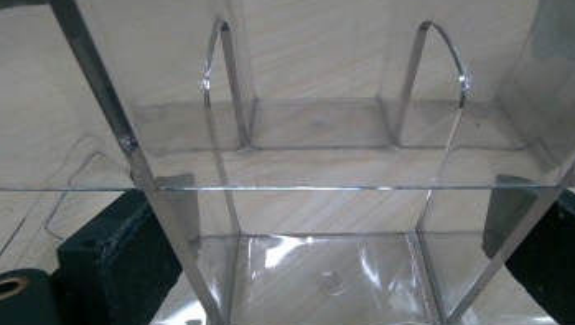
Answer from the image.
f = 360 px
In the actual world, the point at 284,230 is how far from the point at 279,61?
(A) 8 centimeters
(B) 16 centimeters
(B) 16 centimeters
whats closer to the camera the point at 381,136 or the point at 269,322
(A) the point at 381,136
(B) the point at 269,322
(B) the point at 269,322
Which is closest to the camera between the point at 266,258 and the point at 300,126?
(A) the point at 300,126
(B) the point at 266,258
(B) the point at 266,258
